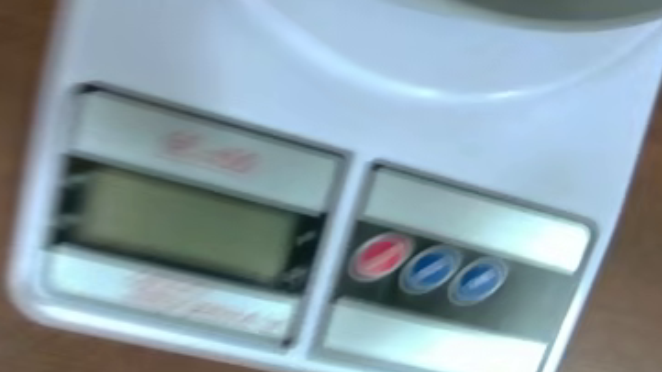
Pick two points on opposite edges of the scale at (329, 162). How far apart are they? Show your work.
True size ~ 15.4 cm
Edge pixels: (44, 80), (618, 210)
Apparent size = sqrt((618 - 44)**2 + (210 - 80)**2) = 589 px
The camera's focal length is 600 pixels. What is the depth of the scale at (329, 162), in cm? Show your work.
Depth = focal length * true size / apparent size = 600 * 15.4 / 589 = 15.7 cm
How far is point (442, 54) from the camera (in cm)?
13.5
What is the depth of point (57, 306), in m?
0.152
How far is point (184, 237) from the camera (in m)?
0.153
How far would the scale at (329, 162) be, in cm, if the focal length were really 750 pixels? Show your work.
Depth = focal length * true size / apparent size = 750 * 15.4 / 589 = 19.6 cm
